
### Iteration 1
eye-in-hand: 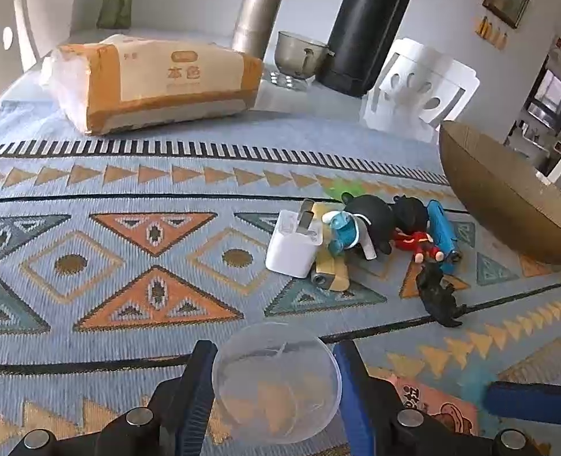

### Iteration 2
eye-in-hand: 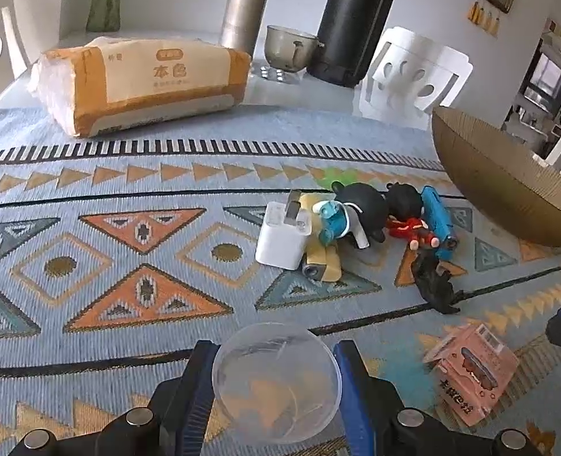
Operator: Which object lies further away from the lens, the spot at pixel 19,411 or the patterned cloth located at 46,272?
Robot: the patterned cloth located at 46,272
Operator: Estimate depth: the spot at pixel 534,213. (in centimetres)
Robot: approximately 27.5cm
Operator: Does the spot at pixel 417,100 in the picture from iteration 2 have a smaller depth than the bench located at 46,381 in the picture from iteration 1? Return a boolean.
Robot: false
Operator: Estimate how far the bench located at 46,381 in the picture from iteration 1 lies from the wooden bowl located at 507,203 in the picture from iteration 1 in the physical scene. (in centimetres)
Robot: approximately 37.1cm
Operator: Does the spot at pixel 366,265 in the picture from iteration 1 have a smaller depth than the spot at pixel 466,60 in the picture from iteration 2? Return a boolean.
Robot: true
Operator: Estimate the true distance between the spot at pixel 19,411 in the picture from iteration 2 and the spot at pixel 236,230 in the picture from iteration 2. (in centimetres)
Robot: approximately 16.6cm
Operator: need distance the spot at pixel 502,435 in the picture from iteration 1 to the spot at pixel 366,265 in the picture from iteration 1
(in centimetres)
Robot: approximately 18.5cm
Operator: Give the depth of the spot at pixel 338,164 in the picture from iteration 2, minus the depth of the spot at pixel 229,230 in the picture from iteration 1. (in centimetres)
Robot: 11.8cm
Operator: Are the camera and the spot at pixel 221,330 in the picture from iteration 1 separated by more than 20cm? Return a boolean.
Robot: false
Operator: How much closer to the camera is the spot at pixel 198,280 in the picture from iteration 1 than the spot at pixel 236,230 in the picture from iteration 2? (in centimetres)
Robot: 4.0cm
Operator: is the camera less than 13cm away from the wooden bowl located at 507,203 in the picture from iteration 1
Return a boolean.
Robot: false
